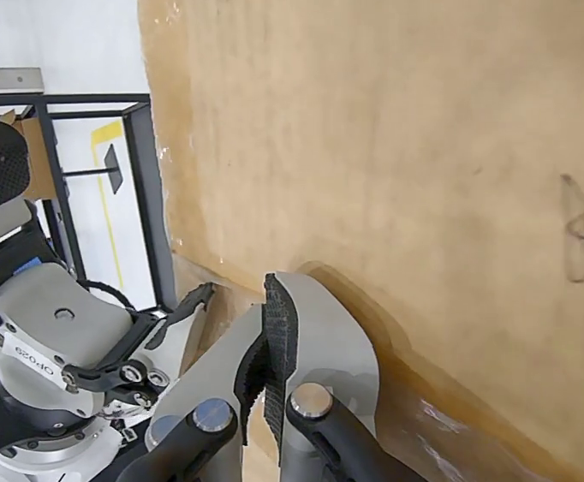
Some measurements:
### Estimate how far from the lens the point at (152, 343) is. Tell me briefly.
The point at (152, 343) sits about 18.0 centimetres away.

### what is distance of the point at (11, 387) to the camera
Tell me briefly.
The point at (11, 387) sits about 18.8 centimetres away.

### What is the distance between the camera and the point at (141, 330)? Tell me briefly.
I'd say 18.9 centimetres.

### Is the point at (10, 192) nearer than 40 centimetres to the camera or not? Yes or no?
Yes.

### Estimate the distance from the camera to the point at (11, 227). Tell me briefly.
The depth is 17.9 centimetres.

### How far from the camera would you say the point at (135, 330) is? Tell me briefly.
18.8 centimetres or so.

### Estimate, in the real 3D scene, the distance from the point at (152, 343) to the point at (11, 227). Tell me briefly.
It comes to 8.0 centimetres.

